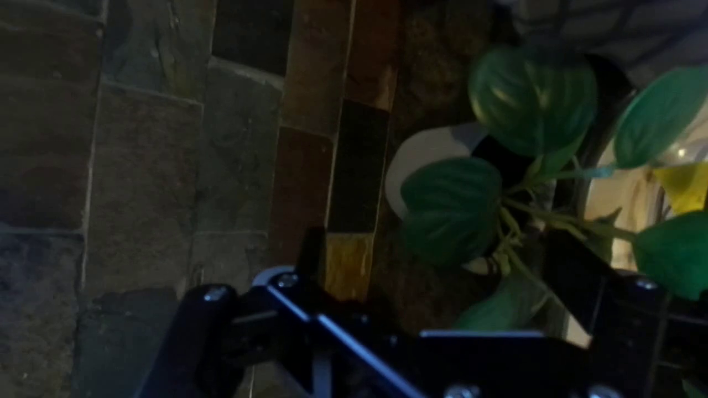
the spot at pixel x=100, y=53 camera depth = 18.7 cm
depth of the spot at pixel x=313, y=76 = 27.0 cm
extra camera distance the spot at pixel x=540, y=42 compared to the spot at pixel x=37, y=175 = 3.5 cm
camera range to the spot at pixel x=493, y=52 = 16.1 cm
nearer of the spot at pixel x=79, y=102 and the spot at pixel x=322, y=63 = the spot at pixel x=79, y=102
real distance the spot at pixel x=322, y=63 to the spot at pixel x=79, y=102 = 14.4 cm
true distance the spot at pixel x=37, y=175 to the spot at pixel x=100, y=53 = 6.1 cm
